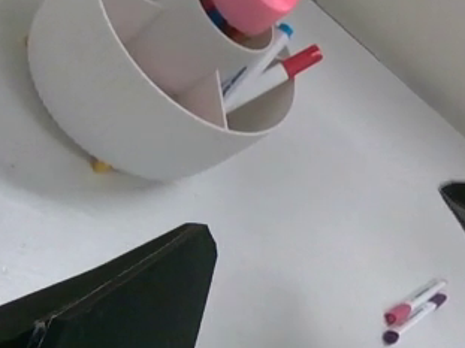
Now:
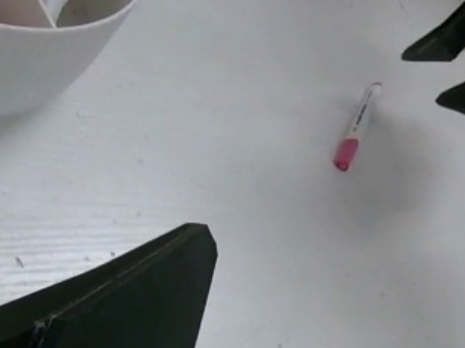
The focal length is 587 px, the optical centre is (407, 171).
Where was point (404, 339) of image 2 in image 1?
out of view
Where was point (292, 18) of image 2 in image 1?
[366, 169]
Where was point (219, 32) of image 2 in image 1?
[309, 163]
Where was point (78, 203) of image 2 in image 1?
hidden
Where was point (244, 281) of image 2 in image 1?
out of view
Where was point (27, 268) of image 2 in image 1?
hidden
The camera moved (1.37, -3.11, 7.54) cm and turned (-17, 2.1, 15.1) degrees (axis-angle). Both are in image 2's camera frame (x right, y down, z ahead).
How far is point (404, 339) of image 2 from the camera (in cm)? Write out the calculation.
Same point in image 1: out of view, so can't triangulate
Depth by eye ≈ 43.4 cm
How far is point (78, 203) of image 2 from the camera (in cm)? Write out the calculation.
Same point in image 1: hidden, so can't triangulate
Depth by eye ≈ 30.6 cm
